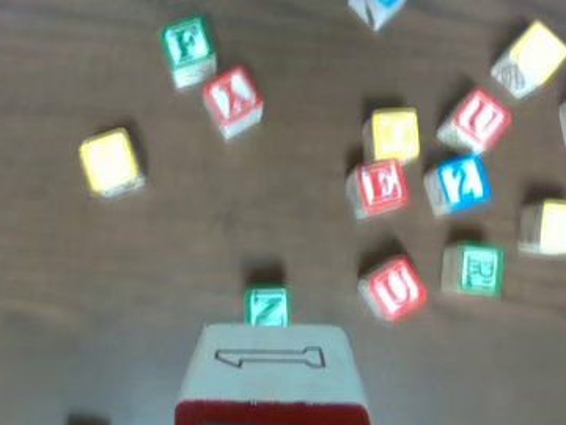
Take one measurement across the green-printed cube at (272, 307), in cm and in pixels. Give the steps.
Physical size ≈ 2.7 cm
Endpoints: (246, 307), (288, 307)
Size in pixels = 288 - 246 = 42 px
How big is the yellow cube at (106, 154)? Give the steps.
Physical size ≈ 3.7 cm
Endpoints: (100, 134), (119, 191)
Size in pixels = √((119 - 100)² + (191 - 134)²) = 60 px
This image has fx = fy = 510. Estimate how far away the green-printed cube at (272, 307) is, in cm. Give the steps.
Distance = focal length × physical size / size in pixels = 510 × 2.7 / 42 = 32.8 cm
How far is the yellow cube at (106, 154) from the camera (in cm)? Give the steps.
Distance = focal length × physical size / size in pixels = 510 × 3.7 / 60 = 31.4 cm
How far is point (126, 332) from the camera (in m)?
0.357
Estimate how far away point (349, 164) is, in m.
0.362
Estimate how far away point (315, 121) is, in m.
0.361
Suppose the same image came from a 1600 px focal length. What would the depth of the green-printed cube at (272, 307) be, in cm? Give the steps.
Distance = focal length × physical size / size in pixels = 1600 × 2.7 / 42 = 102.9 cm
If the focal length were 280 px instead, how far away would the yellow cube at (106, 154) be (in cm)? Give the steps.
Distance = focal length × physical size / size in pixels = 280 × 3.7 / 60 = 17.3 cm
